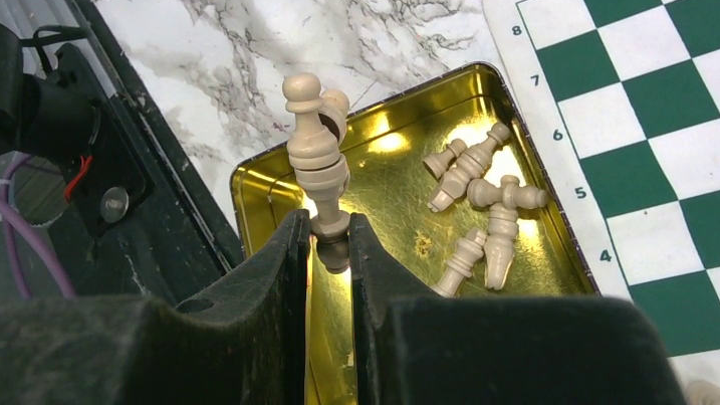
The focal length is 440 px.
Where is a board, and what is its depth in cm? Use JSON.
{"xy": [630, 23], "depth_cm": 25.9}
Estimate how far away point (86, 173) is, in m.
0.380
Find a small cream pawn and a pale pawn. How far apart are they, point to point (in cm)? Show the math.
Small cream pawn: pixel (437, 161), depth: about 26.5 cm
Pale pawn: pixel (473, 163), depth: about 25.5 cm
Difference across the image: about 1.9 cm
Depth difference = 26.5 - 25.5 = 1.0 cm
Total distance = sqrt(difference across the image^2 + depth difference^2) = sqrt(1.9^2 + 1.0^2) = 2.1 cm
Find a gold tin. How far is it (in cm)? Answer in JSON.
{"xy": [452, 108], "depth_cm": 27.9}
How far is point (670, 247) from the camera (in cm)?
22.7
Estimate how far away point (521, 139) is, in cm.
24.4
